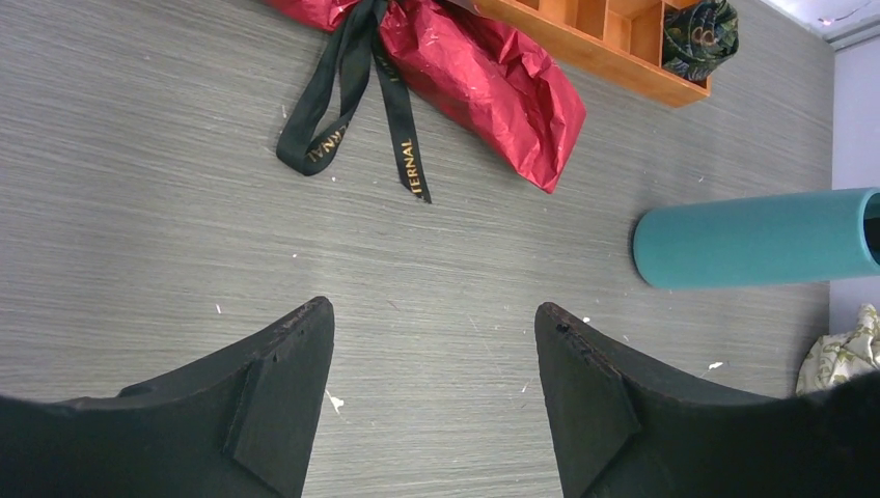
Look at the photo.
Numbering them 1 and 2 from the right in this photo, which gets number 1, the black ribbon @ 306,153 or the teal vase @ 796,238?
the teal vase
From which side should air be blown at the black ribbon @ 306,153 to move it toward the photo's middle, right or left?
left
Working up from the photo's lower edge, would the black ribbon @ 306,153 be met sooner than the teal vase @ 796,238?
no
